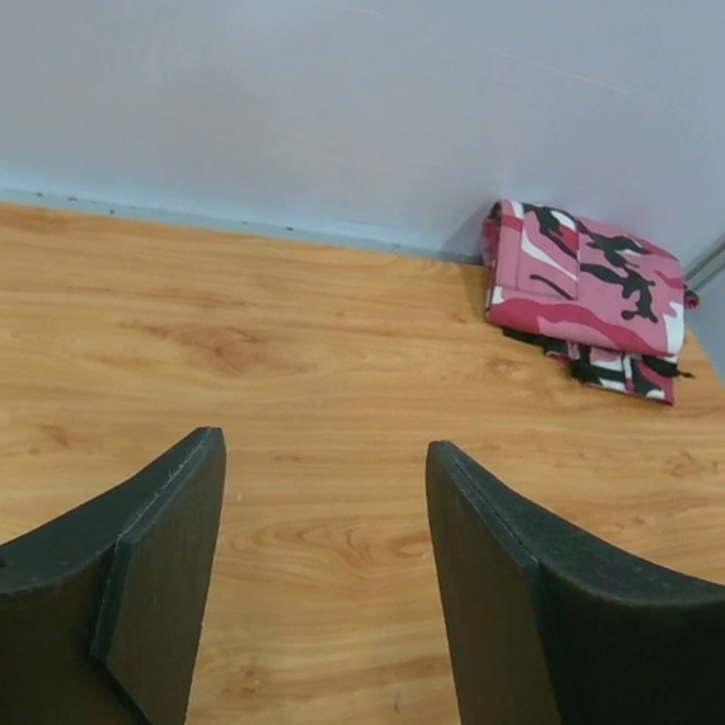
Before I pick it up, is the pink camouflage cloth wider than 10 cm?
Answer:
Yes
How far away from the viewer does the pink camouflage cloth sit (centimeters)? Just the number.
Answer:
73.6
